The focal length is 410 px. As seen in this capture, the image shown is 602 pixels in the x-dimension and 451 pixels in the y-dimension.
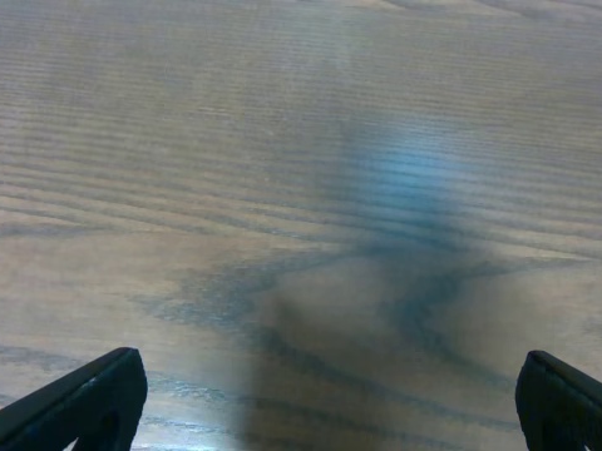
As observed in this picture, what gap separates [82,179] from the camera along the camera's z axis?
0.756ft

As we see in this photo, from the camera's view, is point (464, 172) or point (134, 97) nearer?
point (464, 172)

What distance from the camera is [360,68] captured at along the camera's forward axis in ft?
0.843

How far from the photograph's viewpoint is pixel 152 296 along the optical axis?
20.2cm

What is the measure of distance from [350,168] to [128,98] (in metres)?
0.142

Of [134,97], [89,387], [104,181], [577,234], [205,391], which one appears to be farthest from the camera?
[134,97]

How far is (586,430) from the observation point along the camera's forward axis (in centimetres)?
6.7

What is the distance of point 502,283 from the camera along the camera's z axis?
19.7 cm

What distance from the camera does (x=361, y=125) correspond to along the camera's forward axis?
0.783 feet

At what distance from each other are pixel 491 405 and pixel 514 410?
0.011 metres

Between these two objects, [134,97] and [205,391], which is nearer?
[205,391]

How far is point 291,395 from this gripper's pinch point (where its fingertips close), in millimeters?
96

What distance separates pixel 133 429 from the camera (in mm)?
94

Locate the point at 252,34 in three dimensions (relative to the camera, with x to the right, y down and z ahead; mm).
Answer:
(-32, -127, 272)

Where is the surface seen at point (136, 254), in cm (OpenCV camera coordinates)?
(-8.3, 1.5, 21.1)

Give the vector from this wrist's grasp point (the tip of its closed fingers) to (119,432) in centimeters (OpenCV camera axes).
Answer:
(-4.4, 1.0, -0.7)

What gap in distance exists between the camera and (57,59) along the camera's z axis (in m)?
0.268

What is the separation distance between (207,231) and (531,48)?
0.240 meters

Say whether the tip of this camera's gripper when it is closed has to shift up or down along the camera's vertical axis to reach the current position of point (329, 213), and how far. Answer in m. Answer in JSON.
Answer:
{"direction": "up", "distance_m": 0.040}

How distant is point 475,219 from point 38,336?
0.731 feet

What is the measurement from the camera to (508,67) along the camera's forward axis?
254mm

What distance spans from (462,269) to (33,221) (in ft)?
0.734

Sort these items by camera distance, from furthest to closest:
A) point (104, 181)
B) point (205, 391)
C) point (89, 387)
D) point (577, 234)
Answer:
point (104, 181), point (577, 234), point (205, 391), point (89, 387)

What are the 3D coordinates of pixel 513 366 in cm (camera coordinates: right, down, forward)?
(9.8, 6.5, 18.1)

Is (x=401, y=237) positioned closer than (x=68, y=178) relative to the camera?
Yes

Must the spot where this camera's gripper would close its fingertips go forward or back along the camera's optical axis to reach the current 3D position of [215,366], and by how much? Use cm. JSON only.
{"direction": "forward", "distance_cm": 9.2}

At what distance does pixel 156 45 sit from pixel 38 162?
0.103 m
